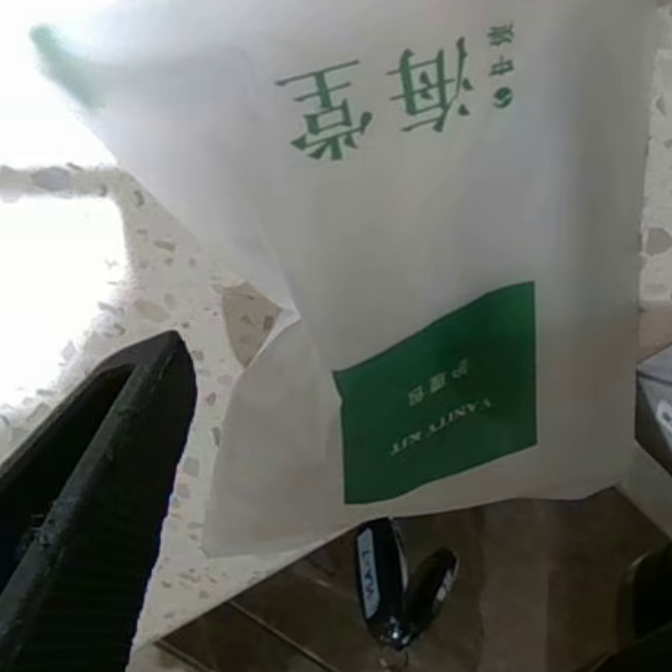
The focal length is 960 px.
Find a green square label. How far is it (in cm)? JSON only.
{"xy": [444, 391], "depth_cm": 12.7}
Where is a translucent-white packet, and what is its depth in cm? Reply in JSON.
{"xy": [372, 103], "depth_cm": 10.0}
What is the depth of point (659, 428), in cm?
98.7
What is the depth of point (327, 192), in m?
0.105
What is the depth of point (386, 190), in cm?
10.7
